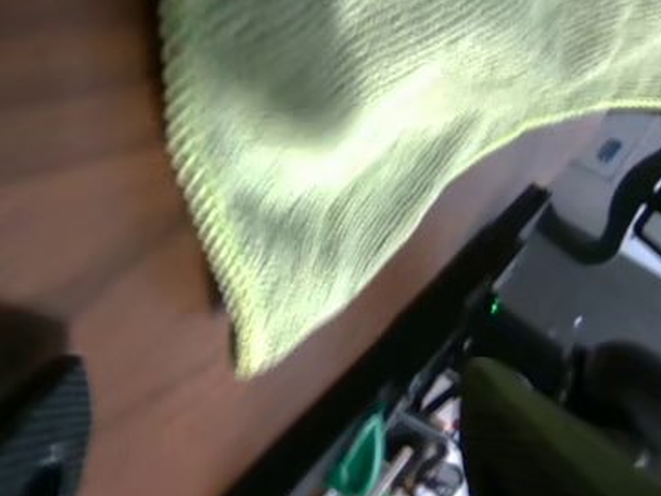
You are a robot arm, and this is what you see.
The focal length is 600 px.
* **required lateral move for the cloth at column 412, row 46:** right
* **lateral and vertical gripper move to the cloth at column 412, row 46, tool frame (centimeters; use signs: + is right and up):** 2.9, 4.3
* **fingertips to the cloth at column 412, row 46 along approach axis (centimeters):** 4.6
